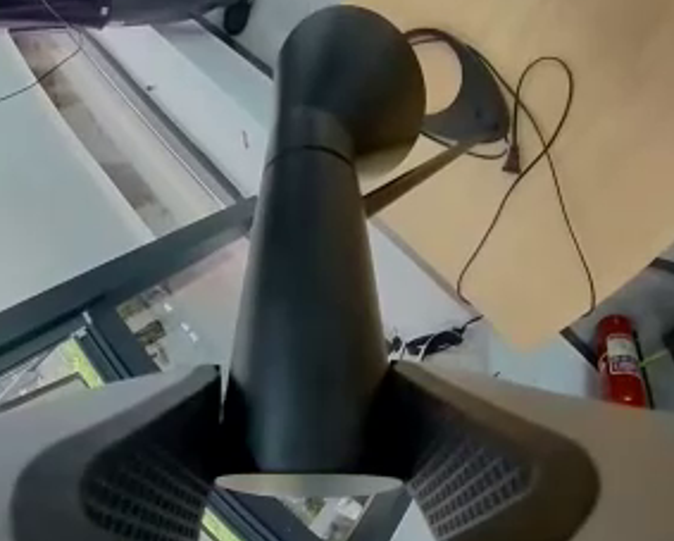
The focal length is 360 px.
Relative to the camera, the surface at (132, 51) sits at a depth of 1.297 m.
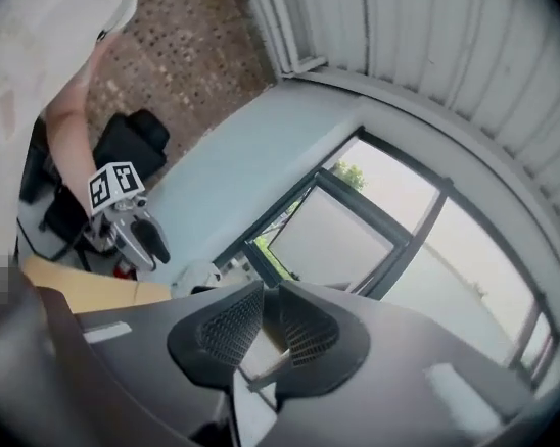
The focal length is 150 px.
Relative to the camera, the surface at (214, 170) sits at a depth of 1.201 m.
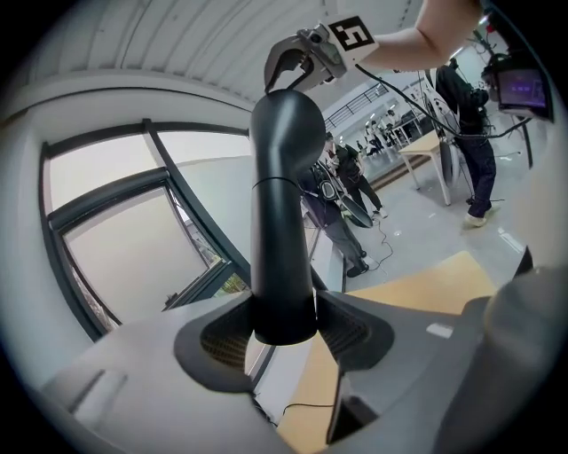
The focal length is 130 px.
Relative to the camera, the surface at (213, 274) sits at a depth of 0.784 m.
